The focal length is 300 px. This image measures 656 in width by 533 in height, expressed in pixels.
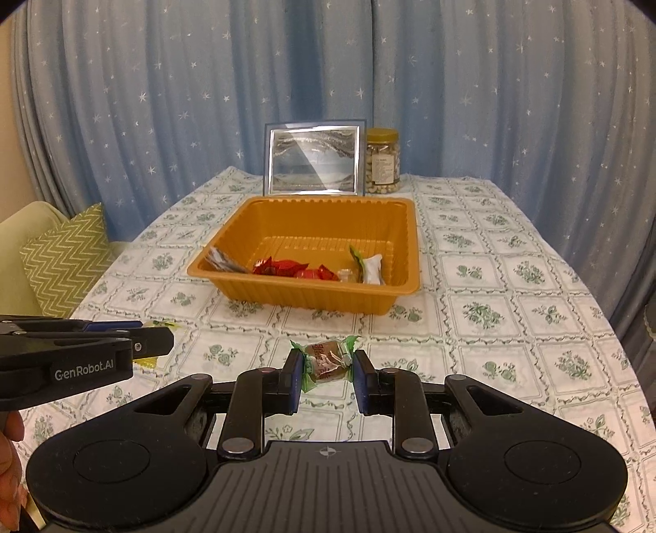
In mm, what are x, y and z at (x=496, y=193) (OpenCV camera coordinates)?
(409, -218, 638)

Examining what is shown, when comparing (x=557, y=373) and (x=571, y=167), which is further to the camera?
(x=571, y=167)

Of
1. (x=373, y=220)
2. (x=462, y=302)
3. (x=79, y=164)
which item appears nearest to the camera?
(x=462, y=302)

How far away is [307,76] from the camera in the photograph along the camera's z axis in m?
0.704

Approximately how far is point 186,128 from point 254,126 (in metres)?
0.229

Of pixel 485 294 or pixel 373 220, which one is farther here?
pixel 373 220

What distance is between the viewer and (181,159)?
0.859m

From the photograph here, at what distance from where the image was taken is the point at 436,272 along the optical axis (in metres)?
0.410

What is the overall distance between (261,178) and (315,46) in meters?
0.410

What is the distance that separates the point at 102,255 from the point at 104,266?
38 millimetres

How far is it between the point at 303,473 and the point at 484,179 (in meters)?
0.865

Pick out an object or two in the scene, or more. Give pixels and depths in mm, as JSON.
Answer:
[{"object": "tablecloth", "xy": [492, 320], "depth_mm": 329}, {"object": "green-wrapped candy", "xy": [327, 361], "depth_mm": 141}, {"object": "orange tray", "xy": [406, 246], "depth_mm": 359}]

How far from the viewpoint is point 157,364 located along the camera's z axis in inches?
12.14

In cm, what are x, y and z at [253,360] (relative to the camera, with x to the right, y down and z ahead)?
(-7.8, 8.1, 31.2)

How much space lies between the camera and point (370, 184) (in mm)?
653

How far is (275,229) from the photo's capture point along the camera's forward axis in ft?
1.645

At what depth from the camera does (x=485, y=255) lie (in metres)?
0.426

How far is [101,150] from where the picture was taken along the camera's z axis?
0.849 metres
